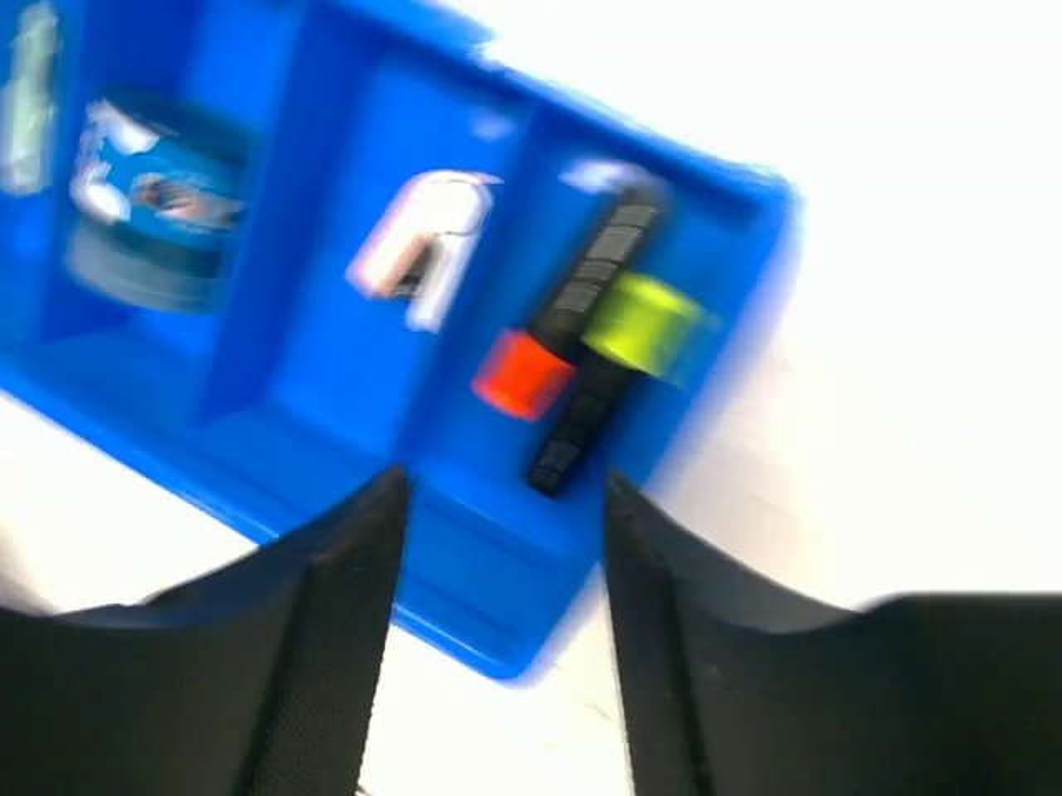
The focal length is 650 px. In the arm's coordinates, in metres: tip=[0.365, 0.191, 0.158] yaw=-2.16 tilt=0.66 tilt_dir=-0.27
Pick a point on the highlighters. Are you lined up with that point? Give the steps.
Highlighters: pixel (573, 332)
Where the gripper would land if it went straight down: (589, 370)
Gap right in the image: about -0.006 m
Gap up in the image: about 0.016 m
Image right, in the arm's axes = (cos(yaw), sin(yaw)) = (cos(-2.16), sin(-2.16)) = (-0.556, -0.831)
Image up, in the arm's axes = (-sin(yaw), cos(yaw)) = (0.831, -0.556)
Move = gap right * image right + gap up * image up = -0.006 * (-0.556, -0.831) + 0.016 * (0.831, -0.556) = (0.017, -0.004) m
New position = tip + move = (0.365, 0.191) + (0.017, -0.004) = (0.382, 0.187) m
Length of the move = sqrt(0.017^2 + (-0.004)^2) = 0.017 m
Lined up (within 0.02 m)? 0.017 < 0.02, so yes
